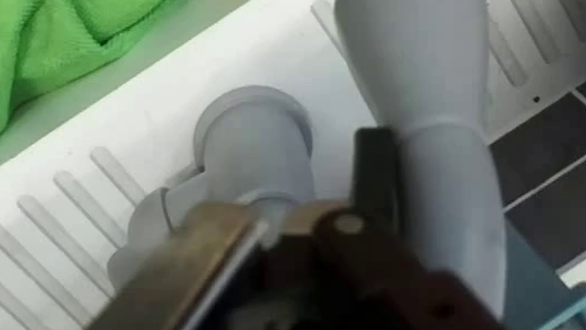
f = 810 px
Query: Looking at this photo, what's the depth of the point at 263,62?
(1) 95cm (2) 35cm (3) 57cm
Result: 2
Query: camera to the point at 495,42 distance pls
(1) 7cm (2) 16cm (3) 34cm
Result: 3
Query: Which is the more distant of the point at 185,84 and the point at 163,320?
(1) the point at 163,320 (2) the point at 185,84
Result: 2
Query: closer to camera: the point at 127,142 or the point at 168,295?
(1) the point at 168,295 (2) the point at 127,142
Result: 1
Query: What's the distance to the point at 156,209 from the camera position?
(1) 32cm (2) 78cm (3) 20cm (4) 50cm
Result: 1
